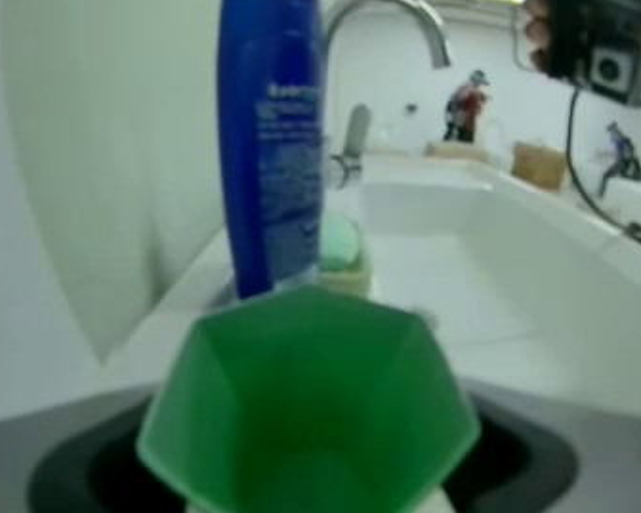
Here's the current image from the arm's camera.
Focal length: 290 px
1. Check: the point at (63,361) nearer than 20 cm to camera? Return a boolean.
True
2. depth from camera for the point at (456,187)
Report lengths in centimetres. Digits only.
60.2
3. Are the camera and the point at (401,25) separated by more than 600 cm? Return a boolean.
False
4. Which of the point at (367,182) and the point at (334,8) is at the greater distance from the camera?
point at (367,182)
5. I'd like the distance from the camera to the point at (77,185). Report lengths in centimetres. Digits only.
21.6
